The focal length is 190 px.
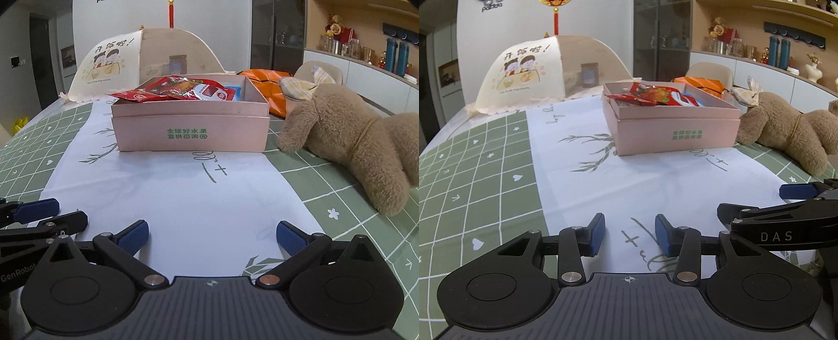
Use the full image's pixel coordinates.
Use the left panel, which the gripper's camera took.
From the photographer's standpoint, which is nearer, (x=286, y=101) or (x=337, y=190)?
(x=337, y=190)

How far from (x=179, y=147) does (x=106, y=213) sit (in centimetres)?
12.4

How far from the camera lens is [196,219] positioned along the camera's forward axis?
0.163 meters

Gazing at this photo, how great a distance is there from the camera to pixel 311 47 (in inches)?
40.96

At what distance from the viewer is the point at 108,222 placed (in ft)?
0.516

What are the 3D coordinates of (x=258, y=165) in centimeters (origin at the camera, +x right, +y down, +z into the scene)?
(5.4, -1.4, 22.6)

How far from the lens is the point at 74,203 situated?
0.565 feet

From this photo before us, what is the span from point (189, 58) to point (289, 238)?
0.760 meters

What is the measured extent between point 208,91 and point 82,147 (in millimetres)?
222

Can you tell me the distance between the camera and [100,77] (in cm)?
52.4

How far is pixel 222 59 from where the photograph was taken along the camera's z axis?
1775 mm

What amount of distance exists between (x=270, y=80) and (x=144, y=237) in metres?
0.365

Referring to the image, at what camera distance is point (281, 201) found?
0.179 metres

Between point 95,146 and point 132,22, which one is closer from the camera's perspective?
point 95,146

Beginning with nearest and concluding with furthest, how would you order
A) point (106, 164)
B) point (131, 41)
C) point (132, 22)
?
point (106, 164)
point (131, 41)
point (132, 22)

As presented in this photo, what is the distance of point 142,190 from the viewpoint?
0.191 metres

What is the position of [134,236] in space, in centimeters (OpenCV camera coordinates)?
(-4.7, 3.6, 10.8)
